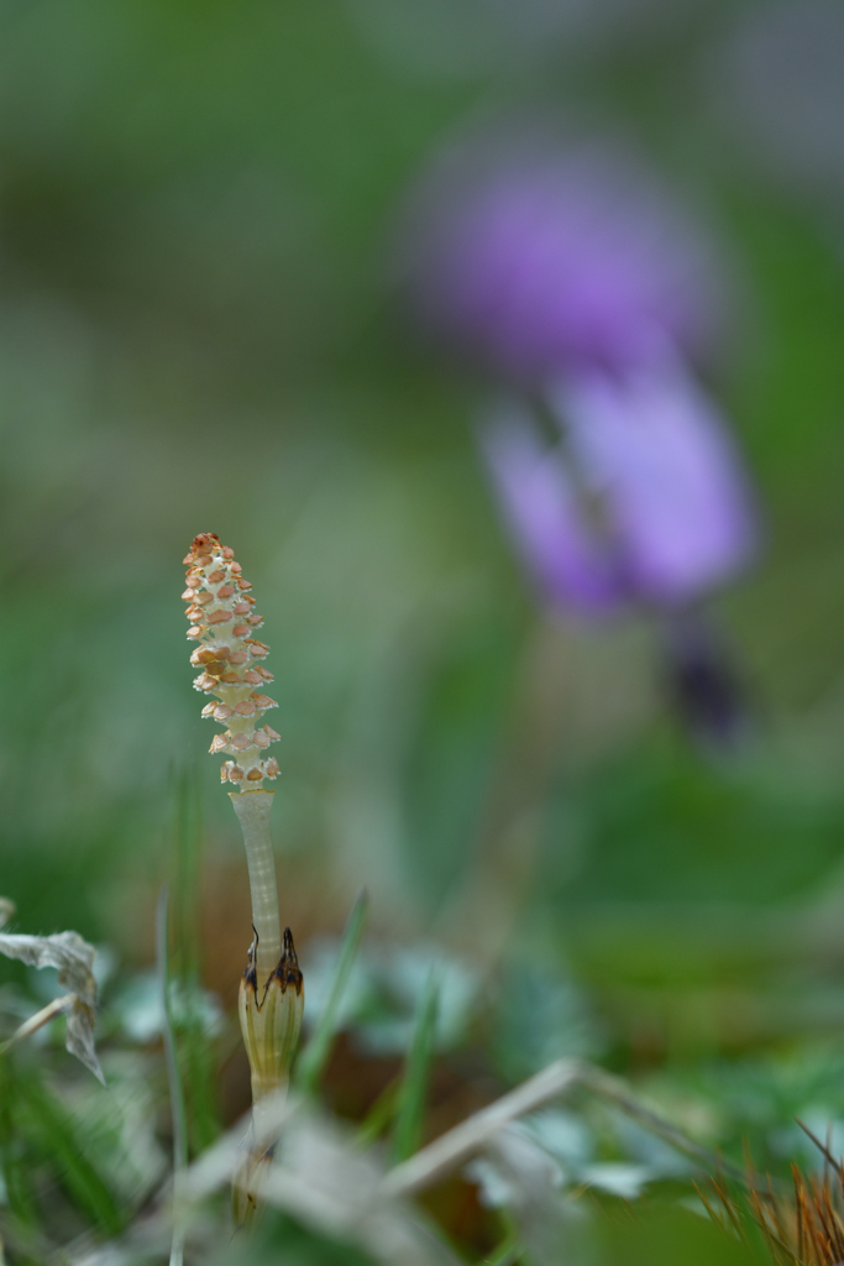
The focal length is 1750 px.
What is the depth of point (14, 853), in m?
0.243
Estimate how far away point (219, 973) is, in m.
0.237
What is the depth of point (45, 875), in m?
0.241
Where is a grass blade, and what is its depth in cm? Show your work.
Position in the image: (334, 1000)
Opposite edges: (304, 1089), (365, 889)
Size in the image = √((365 - 304)² + (1089 - 889)²) = 209 px
Actual size ≈ 2.1 cm
Distance = focal length · actual size / size in the image = 1750 · 2.1 / 209 = 17.6 cm
